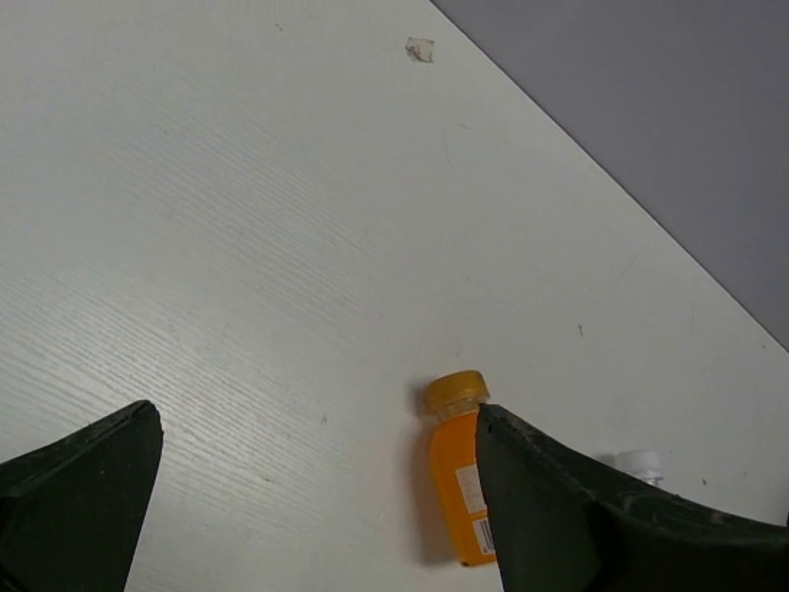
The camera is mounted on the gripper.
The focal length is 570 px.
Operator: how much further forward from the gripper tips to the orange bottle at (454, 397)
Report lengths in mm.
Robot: Still 127 mm.
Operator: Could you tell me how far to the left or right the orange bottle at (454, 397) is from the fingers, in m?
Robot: 0.080 m to the right, approximately.
